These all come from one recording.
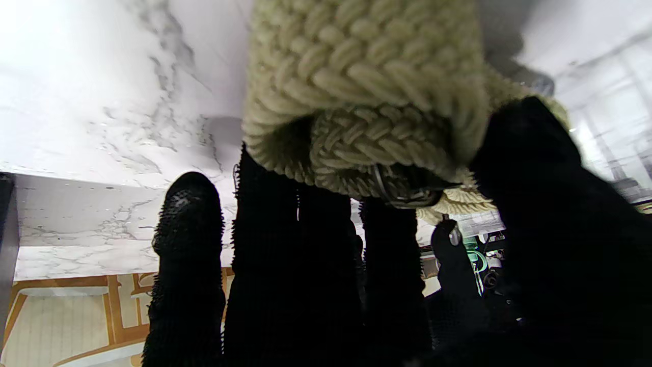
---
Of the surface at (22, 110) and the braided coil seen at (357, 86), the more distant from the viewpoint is the surface at (22, 110).
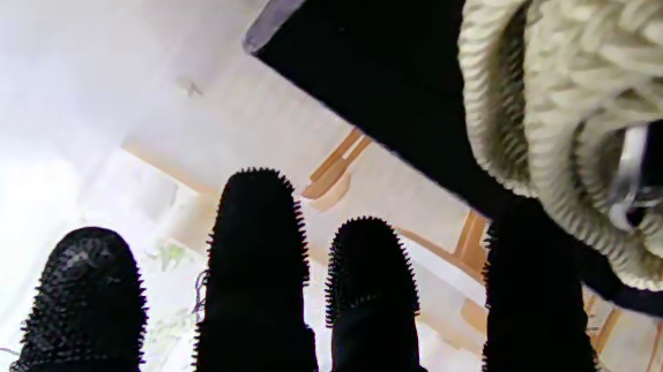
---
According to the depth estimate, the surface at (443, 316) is 589 millimetres from the camera.
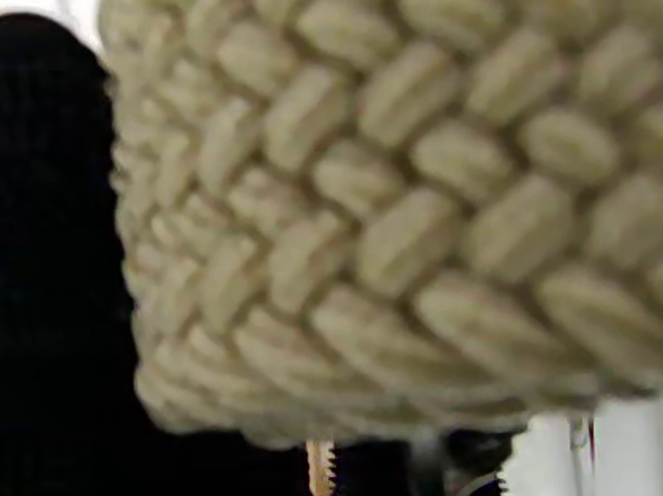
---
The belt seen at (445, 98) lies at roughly 59 millimetres from the camera.
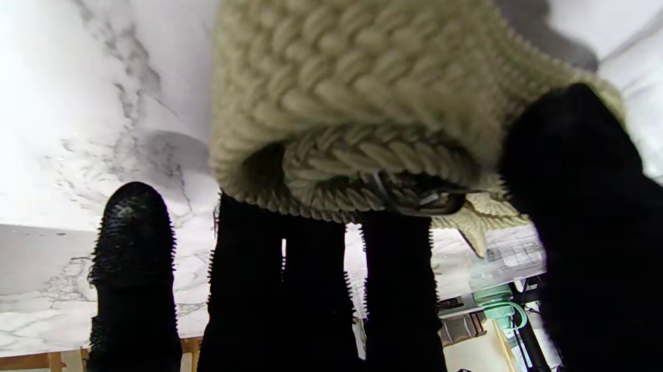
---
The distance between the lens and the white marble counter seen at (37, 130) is 89 millimetres.
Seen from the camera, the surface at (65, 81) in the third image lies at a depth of 72 millimetres.
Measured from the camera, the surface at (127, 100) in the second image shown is 454 millimetres away.
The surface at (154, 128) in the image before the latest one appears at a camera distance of 66 millimetres.
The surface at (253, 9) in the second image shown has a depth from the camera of 493 millimetres.
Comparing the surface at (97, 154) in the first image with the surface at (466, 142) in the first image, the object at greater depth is the surface at (97, 154) in the first image.
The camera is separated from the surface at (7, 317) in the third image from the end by 427 millimetres.
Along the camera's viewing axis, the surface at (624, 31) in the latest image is 111 millimetres out.
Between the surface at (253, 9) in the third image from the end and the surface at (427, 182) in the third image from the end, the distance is 217 millimetres.
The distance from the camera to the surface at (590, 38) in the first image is 88 millimetres.
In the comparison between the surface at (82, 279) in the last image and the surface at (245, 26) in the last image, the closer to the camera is the surface at (245, 26) in the last image.
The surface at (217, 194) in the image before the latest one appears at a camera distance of 62 millimetres.
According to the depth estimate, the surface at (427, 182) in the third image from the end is 578 millimetres from the camera.
